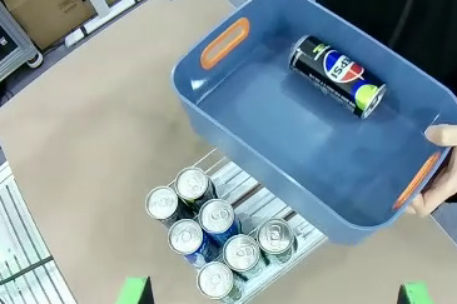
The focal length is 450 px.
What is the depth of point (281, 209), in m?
0.77
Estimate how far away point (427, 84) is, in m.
0.48
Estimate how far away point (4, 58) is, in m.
1.86
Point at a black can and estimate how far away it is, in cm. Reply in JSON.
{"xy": [331, 70], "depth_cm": 52.7}
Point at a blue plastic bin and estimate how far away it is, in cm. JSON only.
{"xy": [347, 170], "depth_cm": 53.3}
